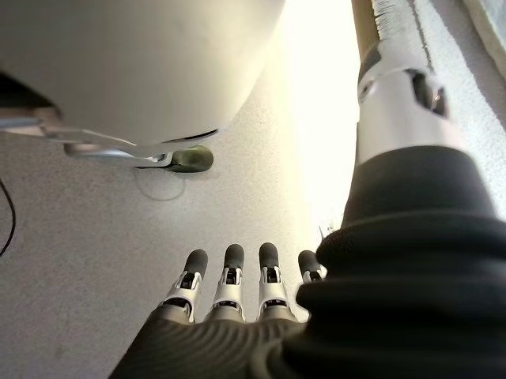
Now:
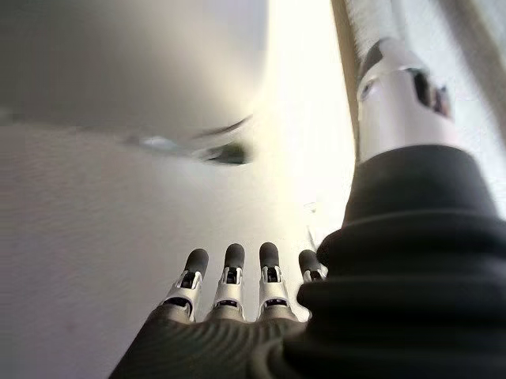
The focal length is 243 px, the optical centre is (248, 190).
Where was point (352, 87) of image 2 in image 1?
hidden
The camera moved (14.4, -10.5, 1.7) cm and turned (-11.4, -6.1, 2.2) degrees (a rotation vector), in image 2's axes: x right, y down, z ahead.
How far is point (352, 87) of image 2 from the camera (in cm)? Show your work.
In image 1: hidden, so can't triangulate
Depth by eye: about 49.4 cm
